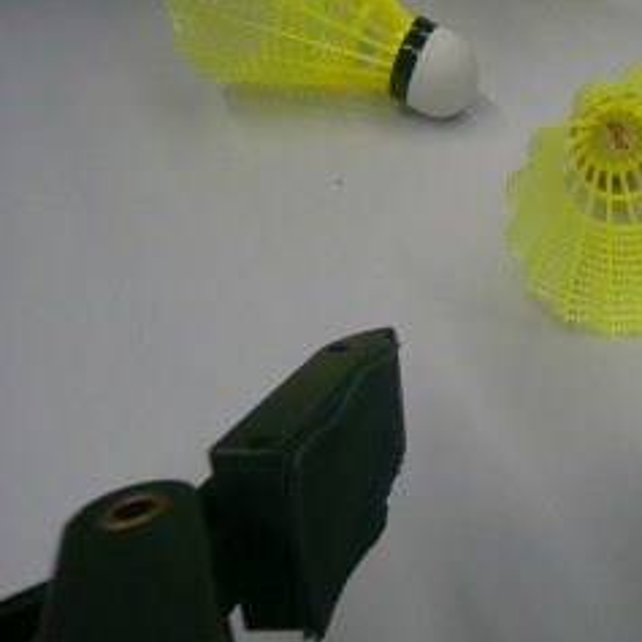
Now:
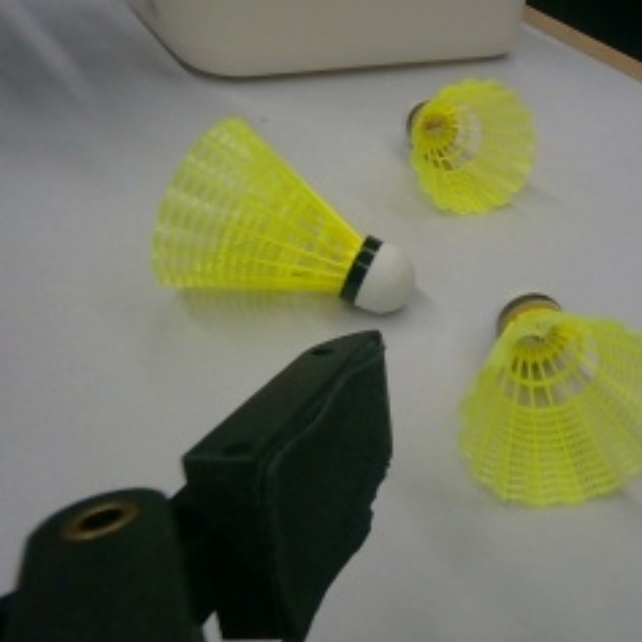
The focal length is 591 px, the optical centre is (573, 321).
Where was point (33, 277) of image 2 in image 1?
[76, 70]
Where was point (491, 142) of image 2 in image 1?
out of view
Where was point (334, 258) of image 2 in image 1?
[380, 40]
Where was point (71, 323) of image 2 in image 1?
[109, 115]
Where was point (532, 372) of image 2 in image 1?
[612, 185]
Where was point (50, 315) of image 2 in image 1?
[88, 107]
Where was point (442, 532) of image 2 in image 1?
[489, 352]
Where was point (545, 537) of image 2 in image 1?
[614, 369]
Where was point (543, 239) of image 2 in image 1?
[638, 51]
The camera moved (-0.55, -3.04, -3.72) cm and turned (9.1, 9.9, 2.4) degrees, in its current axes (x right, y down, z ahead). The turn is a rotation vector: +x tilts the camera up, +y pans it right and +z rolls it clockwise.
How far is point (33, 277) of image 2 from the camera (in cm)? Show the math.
In image 1: (76, 70)
Lens distortion: small
With the camera's turn undone = (76, 70) rotated by (-9.1, -9.9, -2.4) degrees = (-103, 165)
Disparity in x = -103 - 33 = -136 px
Pixels from centre = -103 - 573 = -676 px
Depth = (focal length * move right - pixels from centre * move ahead) / disparity = (591 * (-0.55) - (-676) * (-3.72)) / (-136) = (-325.05 - 2514.72) / (-136) = -2839.77 / (-136) = 20.9 cm
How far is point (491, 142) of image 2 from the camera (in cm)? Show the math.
In image 1: out of view, so can't triangulate
Depth by eye ~ 30.3 cm
